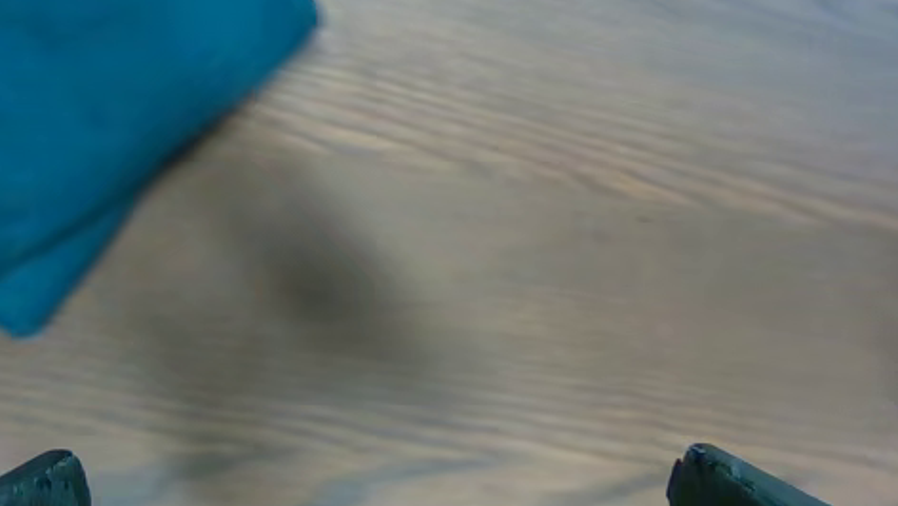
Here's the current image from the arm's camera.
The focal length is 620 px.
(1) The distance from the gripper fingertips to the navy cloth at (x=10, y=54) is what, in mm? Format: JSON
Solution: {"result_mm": 274}
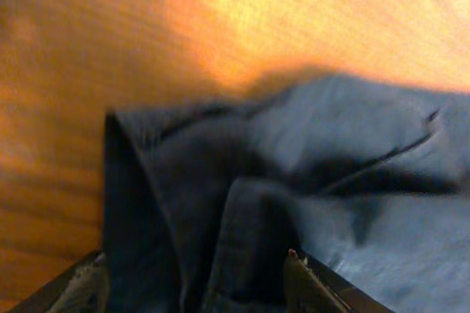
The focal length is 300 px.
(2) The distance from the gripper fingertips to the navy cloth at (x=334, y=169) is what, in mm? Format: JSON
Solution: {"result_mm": 101}
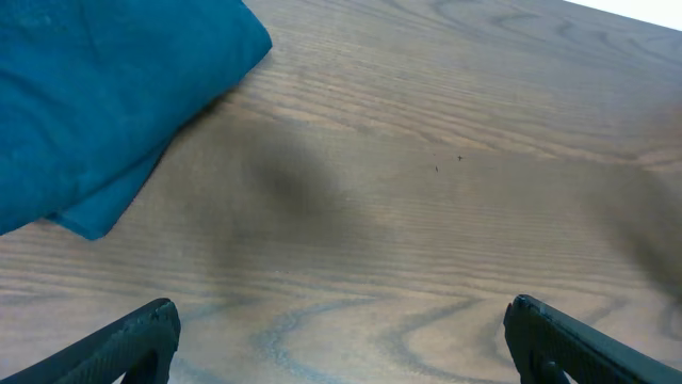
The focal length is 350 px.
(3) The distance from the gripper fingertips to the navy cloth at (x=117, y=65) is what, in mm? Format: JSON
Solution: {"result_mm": 272}
